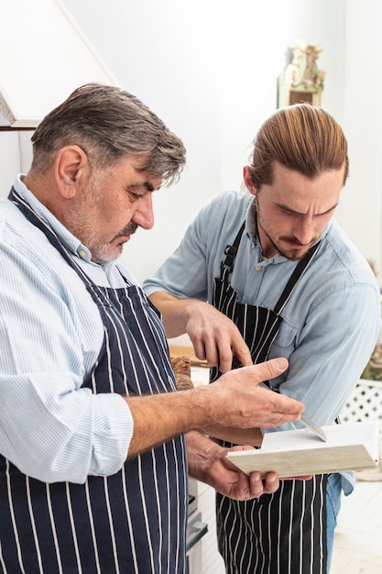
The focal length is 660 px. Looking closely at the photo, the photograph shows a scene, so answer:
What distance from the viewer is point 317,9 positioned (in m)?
4.43

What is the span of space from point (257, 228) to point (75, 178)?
71 cm

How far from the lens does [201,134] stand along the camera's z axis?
3.21m

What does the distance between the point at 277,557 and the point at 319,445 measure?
2.22ft

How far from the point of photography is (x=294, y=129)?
154cm

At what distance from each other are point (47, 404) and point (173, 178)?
607 millimetres

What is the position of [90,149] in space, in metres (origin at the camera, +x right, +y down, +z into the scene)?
(-0.19, -0.25, 1.22)

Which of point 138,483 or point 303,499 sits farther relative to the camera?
point 303,499

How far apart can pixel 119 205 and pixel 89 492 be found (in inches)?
21.3

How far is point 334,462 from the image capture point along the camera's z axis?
1311 mm

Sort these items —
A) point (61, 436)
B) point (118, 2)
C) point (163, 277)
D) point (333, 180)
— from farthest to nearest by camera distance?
point (118, 2) → point (163, 277) → point (333, 180) → point (61, 436)

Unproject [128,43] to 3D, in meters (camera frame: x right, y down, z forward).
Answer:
(-0.27, -1.04, 2.81)

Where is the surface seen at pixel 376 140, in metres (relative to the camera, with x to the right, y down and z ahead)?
(1.36, -1.07, 4.84)

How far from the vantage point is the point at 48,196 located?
1.27 m

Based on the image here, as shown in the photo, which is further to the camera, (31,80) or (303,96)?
(303,96)

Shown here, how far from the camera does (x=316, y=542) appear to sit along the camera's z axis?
178cm

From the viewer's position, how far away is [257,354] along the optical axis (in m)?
1.77

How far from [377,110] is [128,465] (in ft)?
13.7

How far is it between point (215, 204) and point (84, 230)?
0.73 metres

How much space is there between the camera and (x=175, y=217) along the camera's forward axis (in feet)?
10.4

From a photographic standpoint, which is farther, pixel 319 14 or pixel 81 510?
pixel 319 14

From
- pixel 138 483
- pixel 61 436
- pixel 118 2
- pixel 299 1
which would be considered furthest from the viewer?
pixel 299 1

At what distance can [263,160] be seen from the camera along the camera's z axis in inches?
63.2
